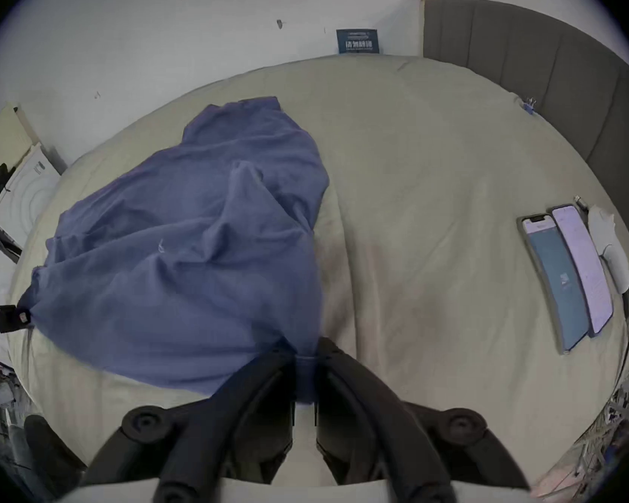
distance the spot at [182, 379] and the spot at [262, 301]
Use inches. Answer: Approx. 4 in
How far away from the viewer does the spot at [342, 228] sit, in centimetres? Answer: Approx. 17 cm
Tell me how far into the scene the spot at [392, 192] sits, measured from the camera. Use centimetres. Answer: Approx. 18 cm
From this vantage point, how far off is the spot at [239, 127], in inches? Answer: Approx. 10 in
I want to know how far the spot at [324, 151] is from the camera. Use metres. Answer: Approx. 0.22 m
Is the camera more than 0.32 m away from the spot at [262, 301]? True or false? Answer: False
